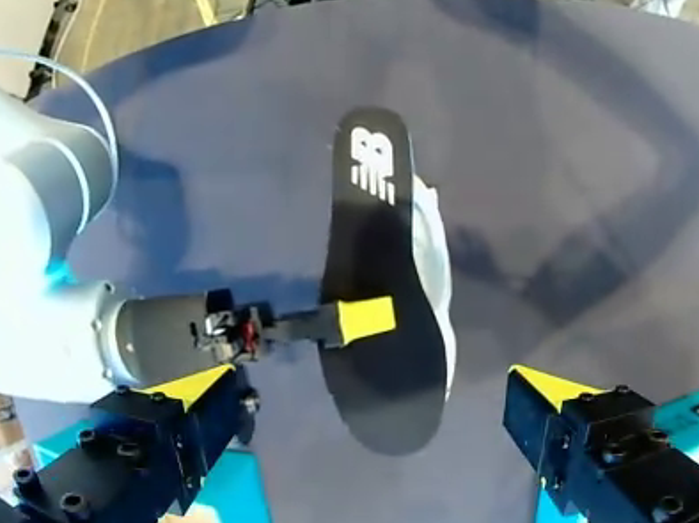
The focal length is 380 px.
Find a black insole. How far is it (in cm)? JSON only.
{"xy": [387, 376], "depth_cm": 24.4}
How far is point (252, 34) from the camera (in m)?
0.48
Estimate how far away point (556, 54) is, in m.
0.45
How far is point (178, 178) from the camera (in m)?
0.47
